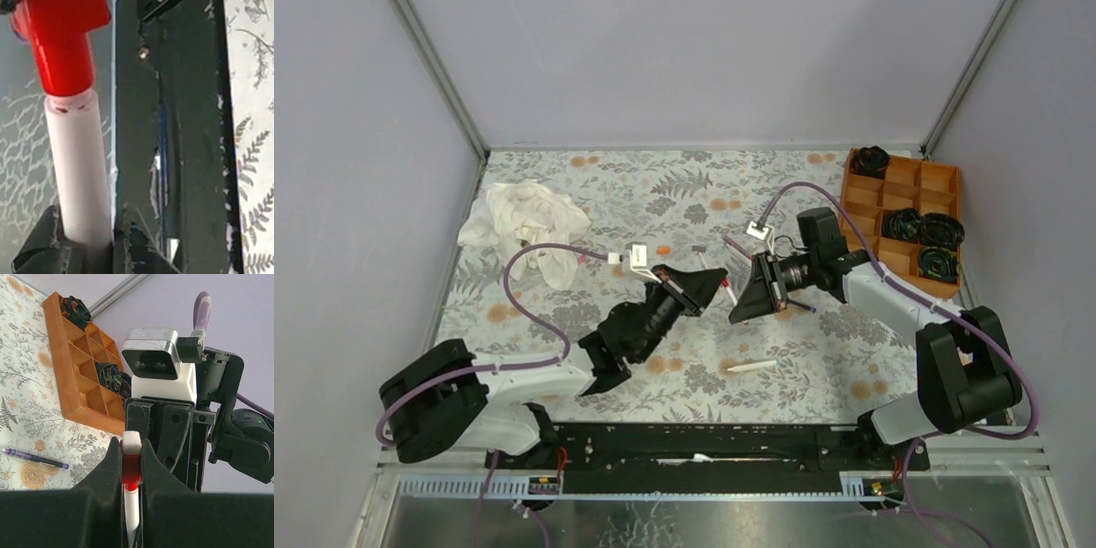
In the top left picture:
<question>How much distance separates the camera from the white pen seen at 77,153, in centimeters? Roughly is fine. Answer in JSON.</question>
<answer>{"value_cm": 10}</answer>
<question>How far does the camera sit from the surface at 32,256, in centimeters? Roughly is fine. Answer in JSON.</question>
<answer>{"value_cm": 11}</answer>
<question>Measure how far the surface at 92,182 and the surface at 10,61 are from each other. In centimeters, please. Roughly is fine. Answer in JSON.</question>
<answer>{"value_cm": 68}</answer>
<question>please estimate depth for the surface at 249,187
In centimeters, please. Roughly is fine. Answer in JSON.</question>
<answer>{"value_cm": 37}</answer>
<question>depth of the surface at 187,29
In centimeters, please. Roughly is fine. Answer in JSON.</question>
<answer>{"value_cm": 46}</answer>
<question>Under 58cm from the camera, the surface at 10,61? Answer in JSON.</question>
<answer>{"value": false}</answer>
